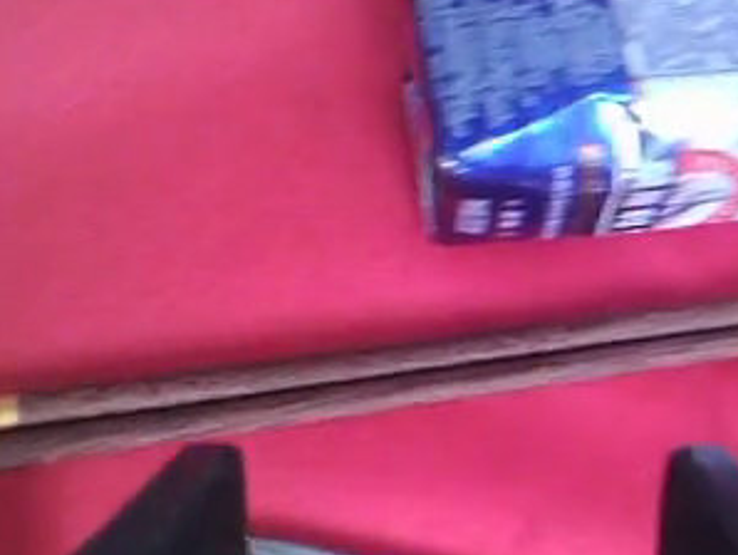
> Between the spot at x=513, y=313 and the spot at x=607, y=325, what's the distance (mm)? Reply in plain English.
Taking depth into account, the spot at x=513, y=313 and the spot at x=607, y=325 are 19 millimeters apart.
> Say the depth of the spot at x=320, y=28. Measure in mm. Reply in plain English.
The image puts the spot at x=320, y=28 at a depth of 271 millimeters.
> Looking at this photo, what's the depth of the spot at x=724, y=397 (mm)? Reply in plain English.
From where the picture was taken, the spot at x=724, y=397 is about 244 millimeters away.
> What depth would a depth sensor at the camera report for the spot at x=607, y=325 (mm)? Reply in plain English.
Relative to the camera, the spot at x=607, y=325 sits at a depth of 246 millimeters.
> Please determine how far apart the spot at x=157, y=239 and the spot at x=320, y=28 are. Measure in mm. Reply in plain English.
The spot at x=157, y=239 and the spot at x=320, y=28 sit about 60 millimeters from each other.
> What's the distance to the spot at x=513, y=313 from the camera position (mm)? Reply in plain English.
The distance between the lens and the spot at x=513, y=313 is 249 millimeters.
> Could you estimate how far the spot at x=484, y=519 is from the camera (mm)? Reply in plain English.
In camera coordinates, the spot at x=484, y=519 has a depth of 235 millimeters.
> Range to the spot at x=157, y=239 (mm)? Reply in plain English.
The image puts the spot at x=157, y=239 at a depth of 254 millimeters.
